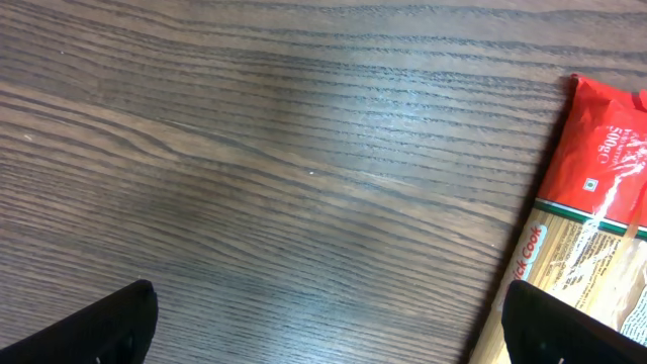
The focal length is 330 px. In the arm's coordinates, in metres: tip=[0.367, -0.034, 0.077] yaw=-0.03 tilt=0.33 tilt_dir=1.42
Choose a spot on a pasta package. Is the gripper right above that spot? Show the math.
Pasta package: at (580, 252)
Where the gripper would land: (317, 224)
Gap right in the image ≈ 0.134 m
Gap up in the image ≈ -0.009 m
Image right, in the arm's axes = (cos(yaw), sin(yaw)) = (cos(-0.03), sin(-0.03)) = (1.000, -0.030)
Image up, in the arm's axes = (-sin(yaw), cos(yaw)) = (0.030, 1.000)
Move = gap right × image right + gap up × image up = 0.134 × (1.000, -0.030) + (-0.009) × (0.030, 1.000) = (0.134, -0.013) m
Target = tip + move = (0.367, -0.034) + (0.134, -0.013) = (0.501, -0.047) m
Length of the move = √(0.134² + (-0.013)²) = 0.135 m
Lined up (within 0.02 m)? 0.135 ≥ 0.02, so no
